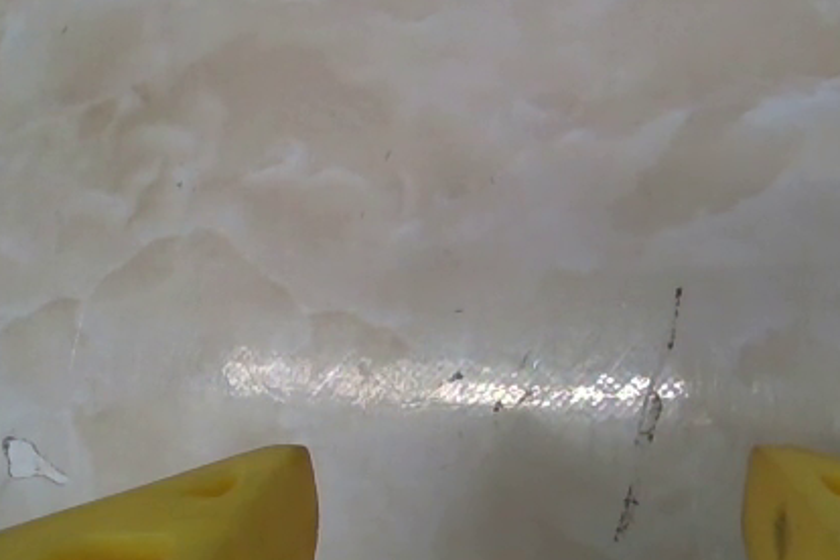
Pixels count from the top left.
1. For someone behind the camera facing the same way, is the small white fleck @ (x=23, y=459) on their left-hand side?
Yes.
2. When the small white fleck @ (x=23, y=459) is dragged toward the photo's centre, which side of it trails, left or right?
Left.
